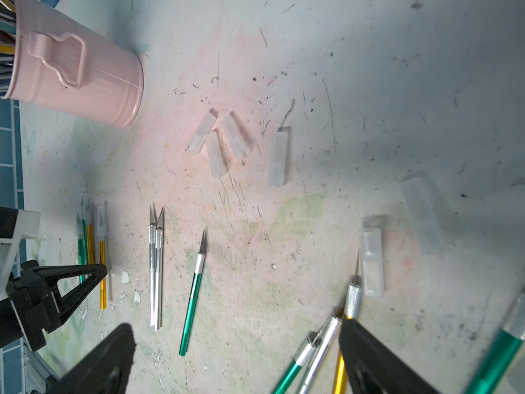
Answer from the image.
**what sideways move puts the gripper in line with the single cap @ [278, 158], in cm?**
Close to 3.6cm right.

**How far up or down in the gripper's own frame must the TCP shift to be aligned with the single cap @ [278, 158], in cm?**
Go 3.9cm up.

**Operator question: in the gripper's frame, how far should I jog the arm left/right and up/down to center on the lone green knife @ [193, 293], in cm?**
Move 4.2cm left and 9.5cm down.

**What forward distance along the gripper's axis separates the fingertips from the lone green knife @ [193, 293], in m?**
Roughly 0.107m ahead of the tips.

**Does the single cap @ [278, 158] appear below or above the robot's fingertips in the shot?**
In the shot, the single cap @ [278, 158] is above the robot's fingertips.

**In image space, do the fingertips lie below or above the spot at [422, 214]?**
In the image, the fingertips are below the spot at [422, 214].

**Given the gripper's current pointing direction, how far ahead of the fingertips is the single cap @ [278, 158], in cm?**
About 11.1cm.

